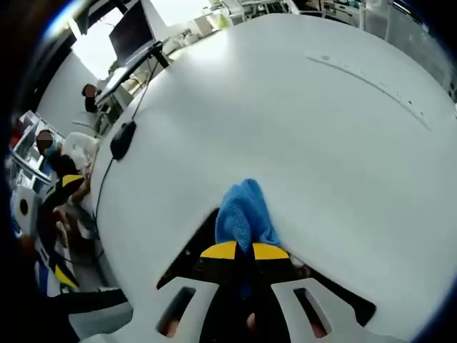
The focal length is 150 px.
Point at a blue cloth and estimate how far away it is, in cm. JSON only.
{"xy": [243, 221], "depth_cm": 11.5}
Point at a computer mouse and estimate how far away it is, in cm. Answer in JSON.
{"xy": [119, 146], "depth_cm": 25.4}
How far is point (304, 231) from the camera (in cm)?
12.2
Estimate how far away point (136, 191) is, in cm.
20.7
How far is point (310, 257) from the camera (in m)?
0.111
